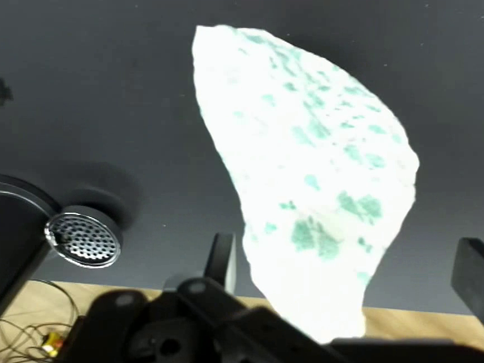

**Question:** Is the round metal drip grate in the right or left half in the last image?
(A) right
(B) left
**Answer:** B

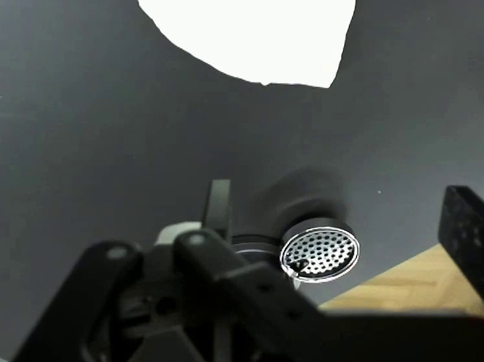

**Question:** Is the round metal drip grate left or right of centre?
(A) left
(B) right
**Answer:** B

